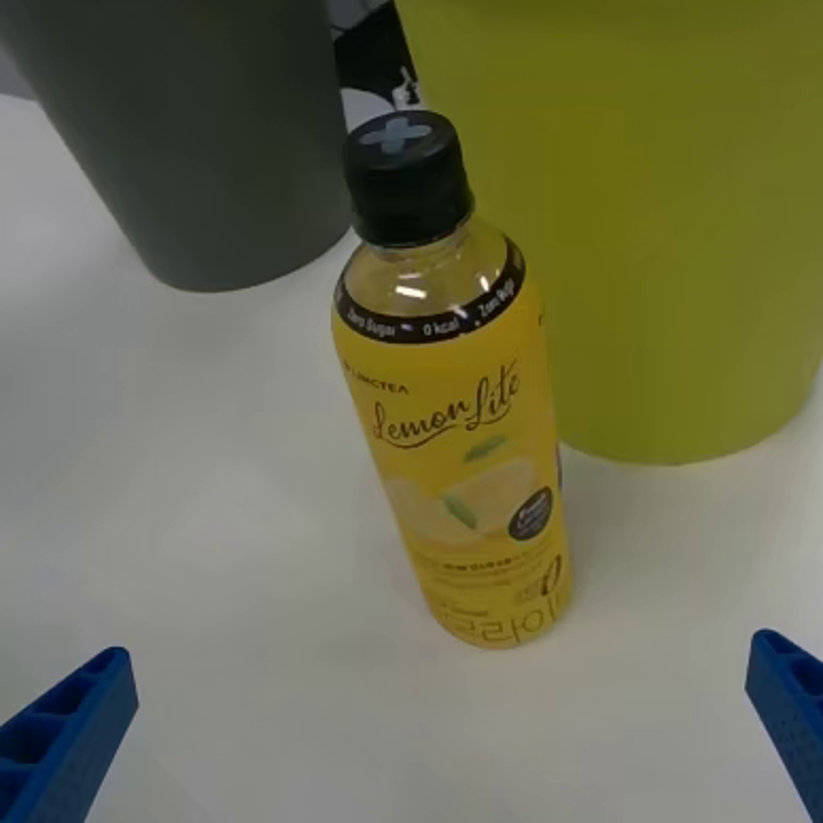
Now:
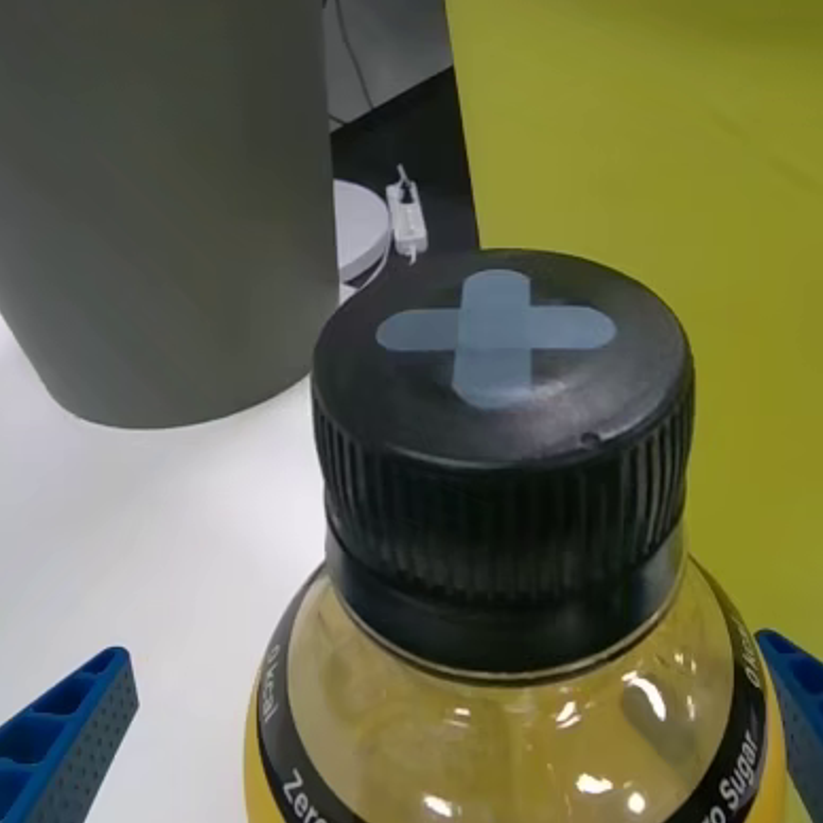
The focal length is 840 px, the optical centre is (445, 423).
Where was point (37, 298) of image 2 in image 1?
[141, 199]
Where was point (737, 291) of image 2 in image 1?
[534, 124]
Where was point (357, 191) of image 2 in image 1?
[364, 97]
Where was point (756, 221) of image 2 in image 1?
[532, 89]
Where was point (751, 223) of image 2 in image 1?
[531, 91]
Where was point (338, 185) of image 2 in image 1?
[345, 94]
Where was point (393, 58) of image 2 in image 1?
out of view
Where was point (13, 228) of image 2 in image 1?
[123, 149]
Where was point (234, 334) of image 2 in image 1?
[281, 212]
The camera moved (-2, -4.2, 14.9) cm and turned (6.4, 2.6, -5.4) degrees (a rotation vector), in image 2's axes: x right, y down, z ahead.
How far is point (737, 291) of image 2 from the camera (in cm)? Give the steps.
In image 1: (534, 124)
Lens distortion: small
Corrected for the turn = (534, 124) rotated by (-6.4, -2.6, 5.4) degrees = (516, 234)
Disparity in x = 516 − 737 = -221 px
Pixels from centre = 516 − 445 = 71 px
Depth = (focal length × move right − pixels from centre × move ahead) / disparity = (840 × (-2) − 71 × 14.9) / (-221) = (-1680 − 1057.9) / (-221) = -2737.9 / (-221) = 12.4 cm
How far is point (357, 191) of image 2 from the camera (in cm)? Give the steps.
In image 1: (364, 97)
Lens distortion: small
Corrected for the turn = (364, 97) rotated by (-6.4, -2.6, 5.4) degrees = (355, 192)
Disparity in x = 355 − 357 = -2 px, too small to triangulate
Estimated depth ≈ 215.8 cm
